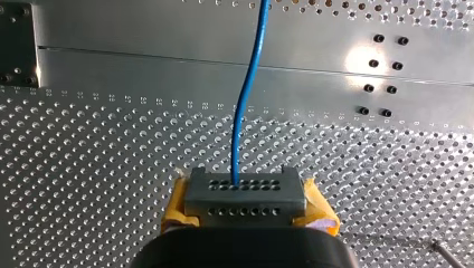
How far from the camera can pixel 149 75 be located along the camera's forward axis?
1.395ft

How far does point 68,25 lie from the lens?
0.41 meters

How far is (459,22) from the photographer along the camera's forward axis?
408 mm

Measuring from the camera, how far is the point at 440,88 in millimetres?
433

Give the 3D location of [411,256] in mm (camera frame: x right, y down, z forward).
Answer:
(261, 171, 512)

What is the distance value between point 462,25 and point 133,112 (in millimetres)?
423

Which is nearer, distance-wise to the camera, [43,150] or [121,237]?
[43,150]

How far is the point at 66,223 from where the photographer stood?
1.603 feet

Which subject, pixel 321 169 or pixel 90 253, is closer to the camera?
pixel 321 169

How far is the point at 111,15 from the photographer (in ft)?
1.32

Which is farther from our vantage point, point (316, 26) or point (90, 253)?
point (90, 253)

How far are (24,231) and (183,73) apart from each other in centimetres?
33.4

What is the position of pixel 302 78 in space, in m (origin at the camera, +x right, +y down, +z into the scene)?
(0.081, -0.082, 0.428)

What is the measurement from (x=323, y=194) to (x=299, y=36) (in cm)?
22.0

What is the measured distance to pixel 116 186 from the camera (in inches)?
18.63

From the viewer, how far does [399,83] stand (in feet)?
1.41

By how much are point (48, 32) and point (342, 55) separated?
36.0 centimetres
